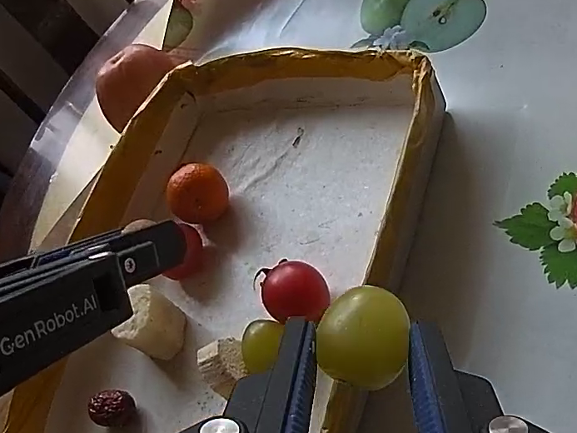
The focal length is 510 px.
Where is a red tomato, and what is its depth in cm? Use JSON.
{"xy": [295, 291], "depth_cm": 22.3}
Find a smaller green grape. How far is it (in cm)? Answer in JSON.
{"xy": [262, 345], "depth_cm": 21.9}
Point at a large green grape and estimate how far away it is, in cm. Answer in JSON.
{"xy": [364, 336], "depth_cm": 11.8}
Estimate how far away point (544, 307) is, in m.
0.203
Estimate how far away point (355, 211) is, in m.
0.264
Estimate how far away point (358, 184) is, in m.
0.272
